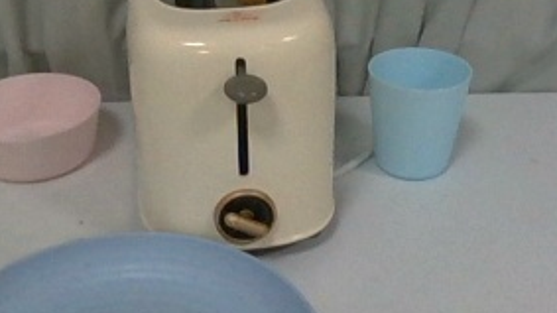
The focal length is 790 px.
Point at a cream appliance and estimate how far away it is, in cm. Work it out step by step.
Position in the image: (231, 77)
Opposite edges: (132, 92), (333, 92)
Apparent size = 333 - 132 = 201 px
Actual size ≈ 12.2 cm
Depth = focal length * actual size / apparent size = 790 * 12.2 / 201 = 48.0 cm
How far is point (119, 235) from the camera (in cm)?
49.6
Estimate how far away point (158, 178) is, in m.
0.493
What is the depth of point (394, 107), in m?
0.574
